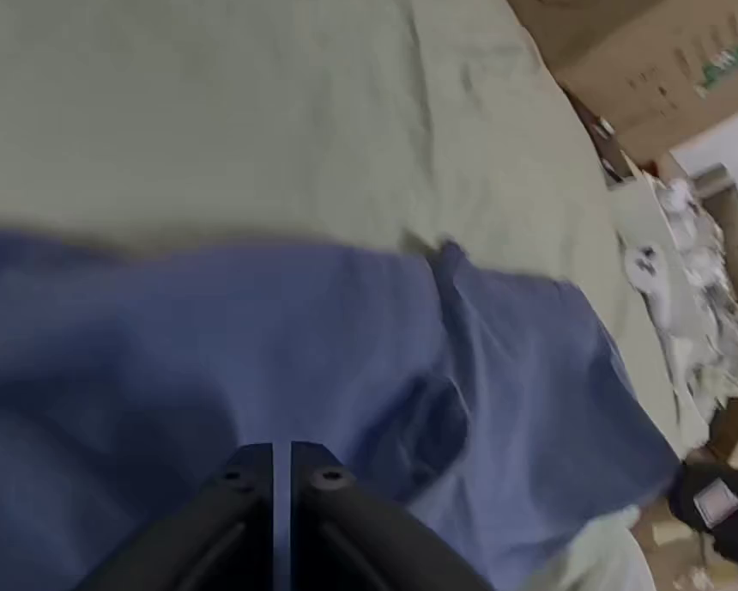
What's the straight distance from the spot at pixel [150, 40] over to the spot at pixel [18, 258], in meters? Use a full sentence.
The spot at pixel [150, 40] and the spot at pixel [18, 258] sit about 0.116 meters from each other.
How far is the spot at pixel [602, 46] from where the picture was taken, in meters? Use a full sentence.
The distance between the lens and the spot at pixel [602, 46] is 0.667 meters.
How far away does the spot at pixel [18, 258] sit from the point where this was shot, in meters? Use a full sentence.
The spot at pixel [18, 258] has a depth from the camera of 0.112 meters.
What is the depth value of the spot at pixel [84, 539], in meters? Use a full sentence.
From the viewpoint of this photo, the spot at pixel [84, 539] is 0.107 meters away.
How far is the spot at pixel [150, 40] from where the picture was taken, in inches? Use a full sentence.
The estimated depth of the spot at pixel [150, 40] from the camera is 6.8 inches.
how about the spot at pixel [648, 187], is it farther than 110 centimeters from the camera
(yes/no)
no
